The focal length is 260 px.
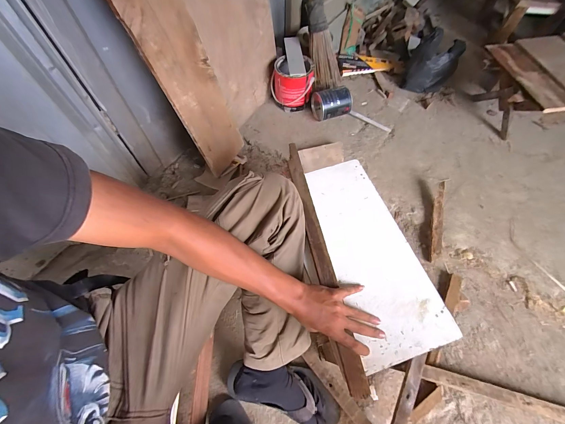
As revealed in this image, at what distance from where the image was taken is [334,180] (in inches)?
24.76

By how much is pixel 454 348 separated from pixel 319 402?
1.260ft

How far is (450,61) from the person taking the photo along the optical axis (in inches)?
40.86

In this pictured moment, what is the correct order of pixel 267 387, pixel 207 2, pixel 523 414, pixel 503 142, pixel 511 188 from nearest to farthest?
pixel 267 387
pixel 523 414
pixel 207 2
pixel 511 188
pixel 503 142

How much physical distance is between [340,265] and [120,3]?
691 millimetres

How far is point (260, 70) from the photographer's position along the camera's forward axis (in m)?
1.044

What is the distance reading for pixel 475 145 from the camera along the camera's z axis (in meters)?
1.003

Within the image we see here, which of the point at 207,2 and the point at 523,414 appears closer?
the point at 523,414

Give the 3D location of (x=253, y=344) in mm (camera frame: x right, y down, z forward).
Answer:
(-60, 266, 531)

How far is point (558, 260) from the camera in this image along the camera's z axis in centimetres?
78.5

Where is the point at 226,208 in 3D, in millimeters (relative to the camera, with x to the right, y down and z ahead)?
(-95, -6, 442)

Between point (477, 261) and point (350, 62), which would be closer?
point (477, 261)

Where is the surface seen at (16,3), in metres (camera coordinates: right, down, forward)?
(-0.515, -0.403, 0.499)

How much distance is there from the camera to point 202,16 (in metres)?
0.784

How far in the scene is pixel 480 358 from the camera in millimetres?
676

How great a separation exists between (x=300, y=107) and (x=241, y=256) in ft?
2.845

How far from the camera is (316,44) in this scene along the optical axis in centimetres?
101.3

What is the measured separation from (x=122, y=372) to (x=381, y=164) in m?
0.913

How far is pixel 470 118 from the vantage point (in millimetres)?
1090

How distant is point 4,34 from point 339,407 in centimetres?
106.0

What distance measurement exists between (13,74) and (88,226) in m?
0.572

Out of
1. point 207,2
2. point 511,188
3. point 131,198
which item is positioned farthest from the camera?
point 511,188

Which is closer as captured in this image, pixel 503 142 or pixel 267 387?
pixel 267 387
